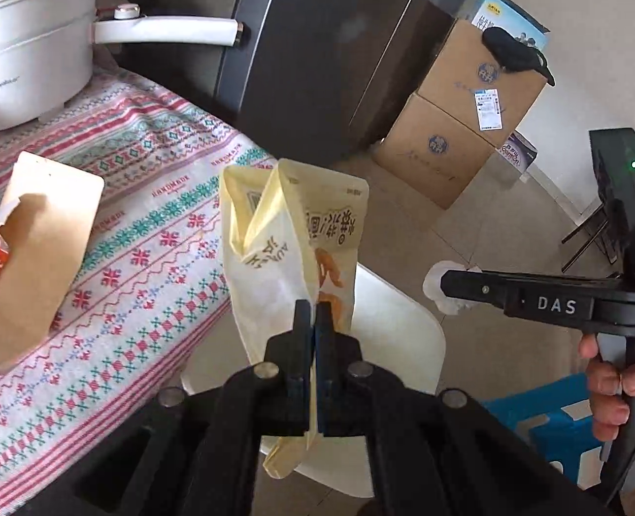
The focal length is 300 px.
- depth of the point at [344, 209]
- around 6.1 inches
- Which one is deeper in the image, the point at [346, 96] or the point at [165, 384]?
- the point at [346, 96]
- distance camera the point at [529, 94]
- around 25.5 inches
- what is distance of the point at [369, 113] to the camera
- around 32.6 inches
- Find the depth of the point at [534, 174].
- around 75.5 inches
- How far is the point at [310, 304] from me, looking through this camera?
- around 4.8 inches
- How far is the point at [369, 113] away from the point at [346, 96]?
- around 8.5 inches
